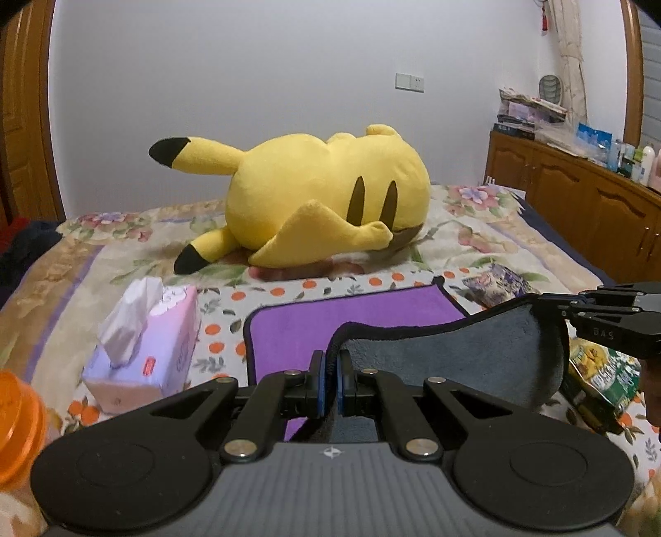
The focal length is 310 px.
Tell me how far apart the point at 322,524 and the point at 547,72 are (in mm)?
2428

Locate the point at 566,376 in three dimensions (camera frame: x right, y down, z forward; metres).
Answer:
(0.274, 0.106, 0.273)

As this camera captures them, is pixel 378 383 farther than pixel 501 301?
No

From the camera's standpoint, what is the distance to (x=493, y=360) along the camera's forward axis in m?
0.211

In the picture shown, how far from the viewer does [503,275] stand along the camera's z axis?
0.448 metres

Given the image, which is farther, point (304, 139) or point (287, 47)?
point (287, 47)

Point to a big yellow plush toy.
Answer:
(322, 198)

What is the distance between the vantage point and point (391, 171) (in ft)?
1.700

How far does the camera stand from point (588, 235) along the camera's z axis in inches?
41.08

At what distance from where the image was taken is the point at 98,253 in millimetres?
523

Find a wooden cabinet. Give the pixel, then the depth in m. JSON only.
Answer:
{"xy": [578, 203], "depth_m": 1.070}

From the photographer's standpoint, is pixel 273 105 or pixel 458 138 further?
pixel 458 138

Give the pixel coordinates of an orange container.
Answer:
[17,421]

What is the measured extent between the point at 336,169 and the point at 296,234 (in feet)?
0.512

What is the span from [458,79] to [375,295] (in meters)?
1.678

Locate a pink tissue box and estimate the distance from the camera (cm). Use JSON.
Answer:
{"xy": [149, 343], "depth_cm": 25.4}

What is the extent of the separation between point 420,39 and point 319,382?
1.847 m

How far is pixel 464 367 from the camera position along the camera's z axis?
198 mm

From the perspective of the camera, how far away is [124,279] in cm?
48.4

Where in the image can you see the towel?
[331,326]

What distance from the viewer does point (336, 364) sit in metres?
0.132

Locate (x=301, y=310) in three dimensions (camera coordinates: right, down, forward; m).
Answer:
(-0.042, 0.032, 0.407)
